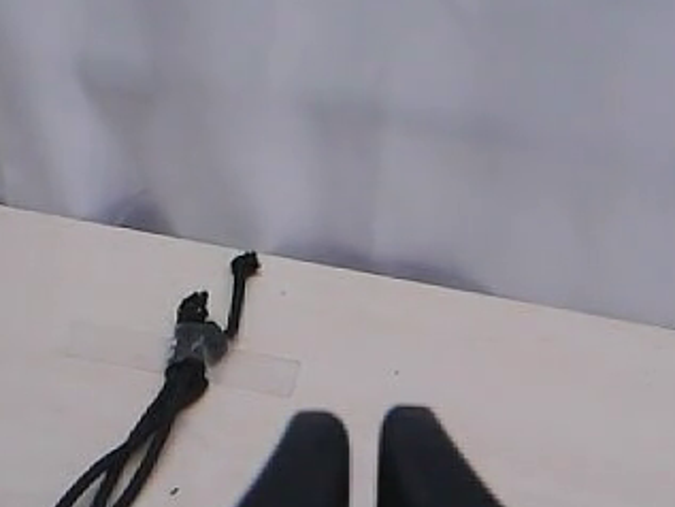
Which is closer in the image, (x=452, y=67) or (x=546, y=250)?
(x=452, y=67)

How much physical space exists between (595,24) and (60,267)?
0.370 metres

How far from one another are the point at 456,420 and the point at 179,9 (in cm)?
29.6

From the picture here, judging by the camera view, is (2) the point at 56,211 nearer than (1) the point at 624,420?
No

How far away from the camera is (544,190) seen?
0.640 metres

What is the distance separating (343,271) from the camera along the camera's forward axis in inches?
27.62

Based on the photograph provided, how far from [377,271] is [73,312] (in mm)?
203

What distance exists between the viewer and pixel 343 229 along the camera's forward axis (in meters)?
0.702

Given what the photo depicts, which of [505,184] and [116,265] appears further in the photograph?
[116,265]

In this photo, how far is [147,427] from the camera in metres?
0.565

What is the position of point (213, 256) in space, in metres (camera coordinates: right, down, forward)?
(-0.084, 0.002, 0.709)

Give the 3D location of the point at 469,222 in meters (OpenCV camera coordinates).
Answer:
(0.084, -0.020, 0.670)

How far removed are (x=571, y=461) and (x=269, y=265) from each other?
244 mm

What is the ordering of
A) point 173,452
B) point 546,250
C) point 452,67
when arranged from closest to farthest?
1. point 173,452
2. point 452,67
3. point 546,250

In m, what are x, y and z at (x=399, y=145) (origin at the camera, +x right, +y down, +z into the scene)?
(0.039, -0.067, 0.653)

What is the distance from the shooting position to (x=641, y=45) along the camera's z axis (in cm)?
57.5

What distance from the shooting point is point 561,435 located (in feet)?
1.902

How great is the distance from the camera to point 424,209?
0.675 meters

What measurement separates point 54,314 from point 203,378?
0.118 m

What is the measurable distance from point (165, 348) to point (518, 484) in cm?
22.1

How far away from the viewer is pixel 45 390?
1.945 ft

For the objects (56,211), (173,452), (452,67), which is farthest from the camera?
(56,211)

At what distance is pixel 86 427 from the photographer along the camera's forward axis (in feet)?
1.871
